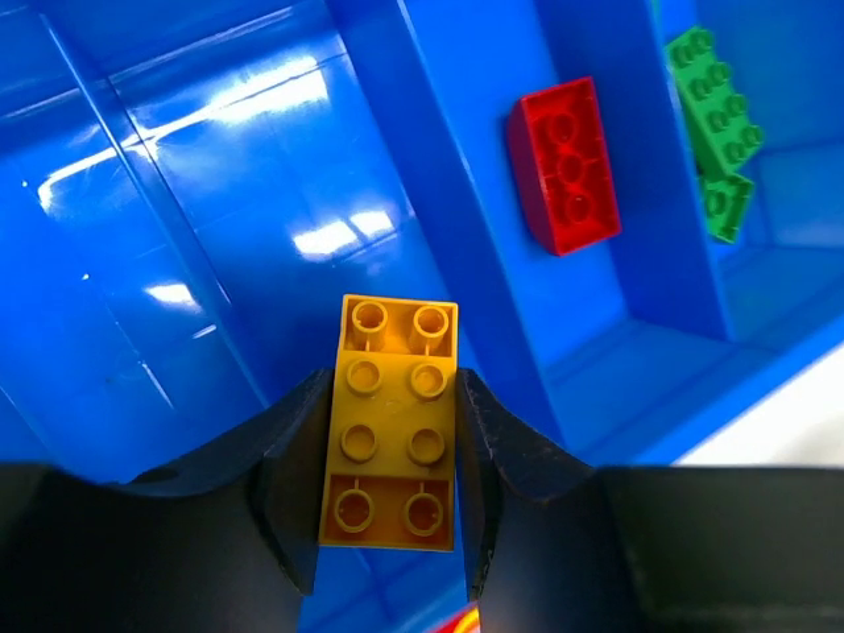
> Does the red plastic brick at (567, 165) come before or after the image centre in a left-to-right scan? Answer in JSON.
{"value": "after"}
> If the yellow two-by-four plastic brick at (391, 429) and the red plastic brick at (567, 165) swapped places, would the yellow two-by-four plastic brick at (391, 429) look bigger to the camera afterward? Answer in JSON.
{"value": "no"}
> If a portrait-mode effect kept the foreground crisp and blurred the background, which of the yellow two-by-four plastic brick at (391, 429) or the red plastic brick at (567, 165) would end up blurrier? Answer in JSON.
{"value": "the red plastic brick"}
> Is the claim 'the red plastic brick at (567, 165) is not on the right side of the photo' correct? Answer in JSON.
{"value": "no"}
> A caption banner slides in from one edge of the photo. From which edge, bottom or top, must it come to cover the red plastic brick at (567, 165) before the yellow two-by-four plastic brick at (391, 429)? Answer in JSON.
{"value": "top"}
